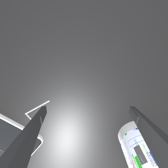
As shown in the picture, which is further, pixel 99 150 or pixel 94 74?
pixel 99 150

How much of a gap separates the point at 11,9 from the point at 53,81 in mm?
99

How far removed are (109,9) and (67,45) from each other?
0.206ft

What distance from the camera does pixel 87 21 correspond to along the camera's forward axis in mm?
137

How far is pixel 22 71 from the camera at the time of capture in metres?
0.159

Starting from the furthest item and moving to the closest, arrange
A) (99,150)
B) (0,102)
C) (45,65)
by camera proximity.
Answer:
(99,150) > (0,102) > (45,65)

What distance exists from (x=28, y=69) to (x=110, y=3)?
130 millimetres

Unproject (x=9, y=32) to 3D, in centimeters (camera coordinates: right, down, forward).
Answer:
(-9.2, -6.3, 13.9)

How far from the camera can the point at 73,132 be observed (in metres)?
0.204

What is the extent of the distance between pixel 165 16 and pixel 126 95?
10.6cm

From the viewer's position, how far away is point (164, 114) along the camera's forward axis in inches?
7.54

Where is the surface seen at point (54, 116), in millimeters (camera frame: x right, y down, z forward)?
(-48, 54, 190)

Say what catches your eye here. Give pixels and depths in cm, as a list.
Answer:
- hex key (35, 108): 18.0 cm

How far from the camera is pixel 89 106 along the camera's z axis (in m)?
0.183

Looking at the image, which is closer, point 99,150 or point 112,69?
point 112,69

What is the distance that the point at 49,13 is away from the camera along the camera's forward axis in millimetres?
132

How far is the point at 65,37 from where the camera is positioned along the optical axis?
0.143m

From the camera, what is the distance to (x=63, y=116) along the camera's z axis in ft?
0.622
